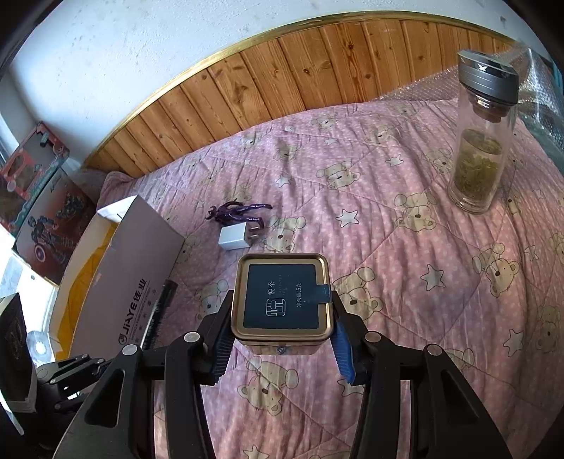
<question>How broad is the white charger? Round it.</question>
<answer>Around 3 centimetres.</answer>
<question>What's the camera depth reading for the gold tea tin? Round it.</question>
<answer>Around 10 centimetres.</answer>
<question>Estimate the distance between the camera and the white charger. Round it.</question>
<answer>Around 29 centimetres.</answer>
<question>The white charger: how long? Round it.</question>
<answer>Around 5 centimetres.</answer>
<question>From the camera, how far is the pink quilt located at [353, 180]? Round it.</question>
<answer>Around 29 centimetres.</answer>
